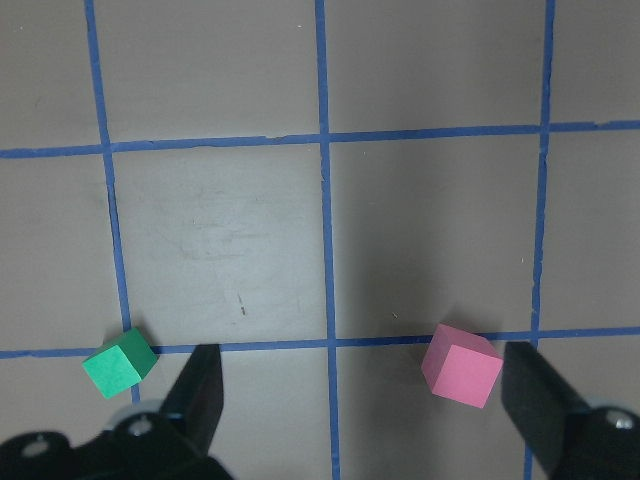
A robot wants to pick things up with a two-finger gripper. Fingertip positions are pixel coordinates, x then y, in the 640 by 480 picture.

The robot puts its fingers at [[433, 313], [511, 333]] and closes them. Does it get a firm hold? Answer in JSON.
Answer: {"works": false, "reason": "misses"}

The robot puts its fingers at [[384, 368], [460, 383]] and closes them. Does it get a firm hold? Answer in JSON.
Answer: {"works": false, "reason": "finger_hits_object"}

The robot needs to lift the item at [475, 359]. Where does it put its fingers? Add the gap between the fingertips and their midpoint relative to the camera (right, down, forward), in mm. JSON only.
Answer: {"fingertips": [[422, 379], [493, 340]], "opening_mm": 90, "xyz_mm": [144, 136, 520]}

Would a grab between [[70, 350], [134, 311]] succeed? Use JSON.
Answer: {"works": false, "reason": "slips"}

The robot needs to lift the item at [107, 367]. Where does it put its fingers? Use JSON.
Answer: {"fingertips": [[102, 327], [145, 388]]}

